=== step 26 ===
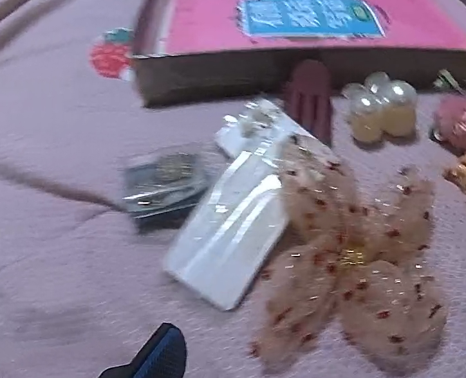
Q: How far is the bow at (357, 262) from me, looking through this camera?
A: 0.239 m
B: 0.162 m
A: B
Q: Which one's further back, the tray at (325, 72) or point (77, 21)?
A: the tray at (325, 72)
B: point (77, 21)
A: B
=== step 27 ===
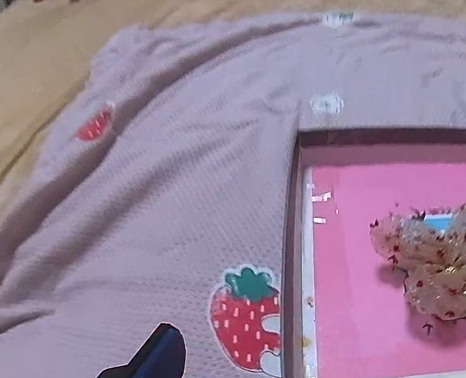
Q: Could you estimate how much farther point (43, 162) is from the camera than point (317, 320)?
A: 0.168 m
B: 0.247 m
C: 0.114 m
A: A
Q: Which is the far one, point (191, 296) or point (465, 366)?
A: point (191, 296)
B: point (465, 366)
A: A
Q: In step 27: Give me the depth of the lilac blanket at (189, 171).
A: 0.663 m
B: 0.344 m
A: B
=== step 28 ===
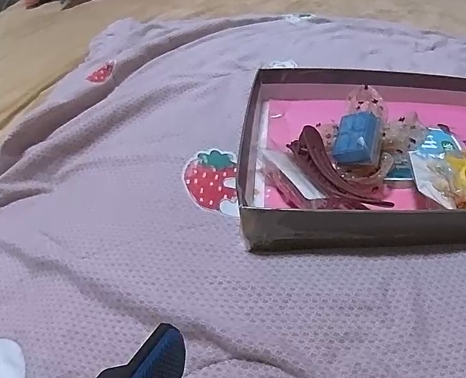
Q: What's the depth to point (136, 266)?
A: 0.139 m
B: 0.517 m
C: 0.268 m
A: C
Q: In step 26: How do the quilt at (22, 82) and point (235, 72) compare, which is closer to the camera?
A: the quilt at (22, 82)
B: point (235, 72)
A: B
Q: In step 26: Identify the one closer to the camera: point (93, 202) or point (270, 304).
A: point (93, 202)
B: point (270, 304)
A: B
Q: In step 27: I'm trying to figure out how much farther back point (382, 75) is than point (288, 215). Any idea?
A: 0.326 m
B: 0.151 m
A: B
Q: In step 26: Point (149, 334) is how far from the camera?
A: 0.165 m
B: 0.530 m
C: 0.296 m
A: A
